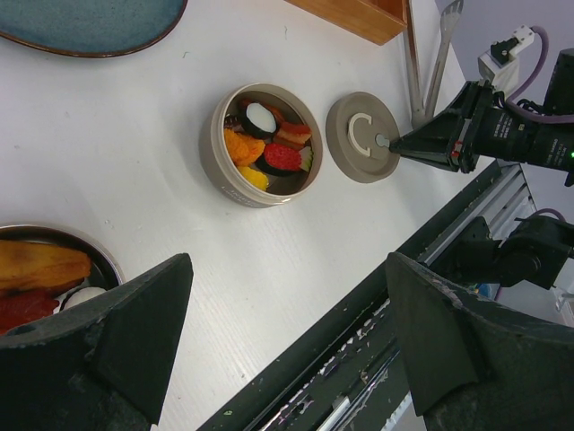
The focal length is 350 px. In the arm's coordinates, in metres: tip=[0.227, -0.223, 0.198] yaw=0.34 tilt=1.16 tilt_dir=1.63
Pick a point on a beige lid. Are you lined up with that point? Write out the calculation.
Beige lid: at (361, 126)
Spot straight below the gripper: (172, 274)
Gap right in the image ≈ 0.219 m
Gap up in the image ≈ 0.187 m
Image right, in the arm's axes = (cos(yaw), sin(yaw)) = (cos(0.34), sin(0.34)) = (0.943, 0.333)
Image up, in the arm's axes = (-sin(yaw), cos(yaw)) = (-0.333, 0.943)
Move = gap right × image right + gap up × image up = 0.219 × (0.943, 0.333) + 0.187 × (-0.333, 0.943) = (0.144, 0.249) m
Target = tip + move = (0.227, -0.223) + (0.144, 0.249) = (0.371, 0.026) m
Length of the move = √(0.144² + 0.249²) = 0.288 m
Lined up (within 0.02 m)? 0.288 ≥ 0.02, so no
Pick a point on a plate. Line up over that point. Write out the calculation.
Plate: at (66, 27)
Spot straight below the gripper: (172, 274)
Gap right in the image ≈ -0.098 m
Gap up in the image ≈ 0.190 m
Image right, in the arm's axes = (cos(yaw), sin(yaw)) = (cos(0.34), sin(0.34)) = (0.943, 0.333)
Image up, in the arm's axes = (-sin(yaw), cos(yaw)) = (-0.333, 0.943)
Move = gap right × image right + gap up × image up = -0.098 × (0.943, 0.333) + 0.190 × (-0.333, 0.943) = (-0.156, 0.147) m
Target = tip + move = (0.227, -0.223) + (-0.156, 0.147) = (0.071, -0.076) m
Length of the move = √((-0.156)² + 0.147²) = 0.214 m
Lined up before moving (within 0.02 m)? 0.214 ≥ 0.02, so no
